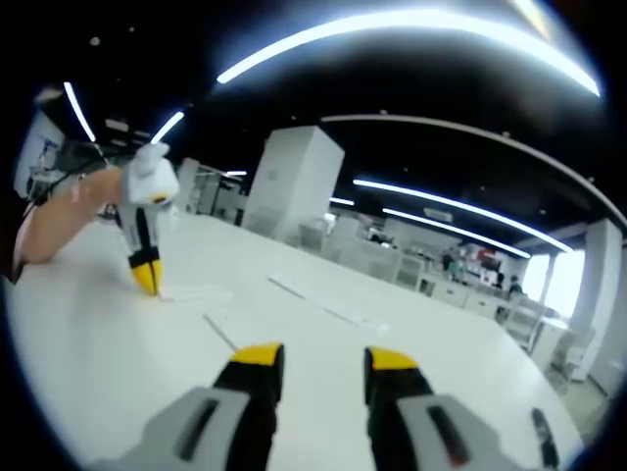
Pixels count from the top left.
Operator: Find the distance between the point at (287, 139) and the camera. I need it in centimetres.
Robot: 295.2
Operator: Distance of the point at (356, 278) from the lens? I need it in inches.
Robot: 31.3
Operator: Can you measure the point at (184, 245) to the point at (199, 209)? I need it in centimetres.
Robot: 544.7
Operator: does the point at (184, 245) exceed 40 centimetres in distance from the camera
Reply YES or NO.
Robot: YES
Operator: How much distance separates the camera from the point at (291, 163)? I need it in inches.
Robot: 111.4
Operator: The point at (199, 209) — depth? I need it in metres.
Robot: 4.952
